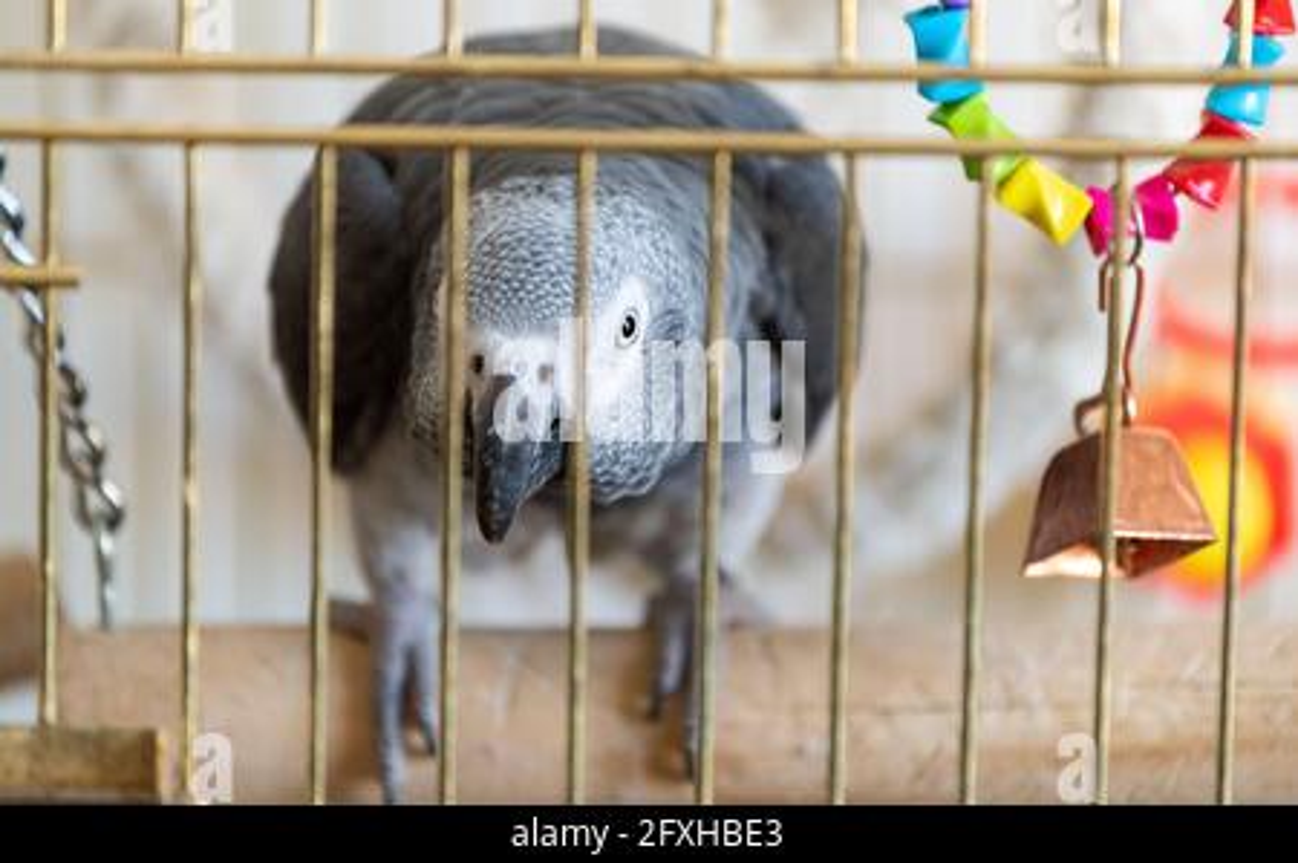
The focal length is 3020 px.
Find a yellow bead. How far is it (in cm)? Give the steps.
Location: (1045, 200)
Opposite edges: (1008, 177), (1080, 223)
Size in the image = √((1080 - 1008)² + (223 - 177)²) = 85 px
True size ≈ 1.7 cm
Depth = focal length × true size / size in the image = 3020 × 1.7 / 85 = 60.4 cm
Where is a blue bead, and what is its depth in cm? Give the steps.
Location: (1247, 93)
Opposite edges: (1233, 119), (1264, 36)
Size in the image = √((1264 - 1233)² + (119 - 36)²) = 89 px
True size ≈ 1.7 cm
Depth = focal length × true size / size in the image = 3020 × 1.7 / 89 = 57.7 cm
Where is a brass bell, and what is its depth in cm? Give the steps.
Location: (1140, 489)
Opposite edges: (1100, 575), (1137, 235)
Size in the image = √((1137 - 1100)² + (575 - 235)²) = 342 px
True size ≈ 6.8 cm
Depth = focal length × true size / size in the image = 3020 × 6.8 / 342 = 60.0 cm
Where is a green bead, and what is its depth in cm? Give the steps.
Location: (976, 131)
Opposite edges: (953, 102), (1008, 174)
Size in the image = √((1008 - 953)² + (174 - 102)²) = 91 px
True size ≈ 1.7 cm
Depth = focal length × true size / size in the image = 3020 × 1.7 / 91 = 56.4 cm
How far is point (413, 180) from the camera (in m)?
0.725
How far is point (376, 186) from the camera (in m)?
0.728
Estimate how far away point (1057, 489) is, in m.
0.606
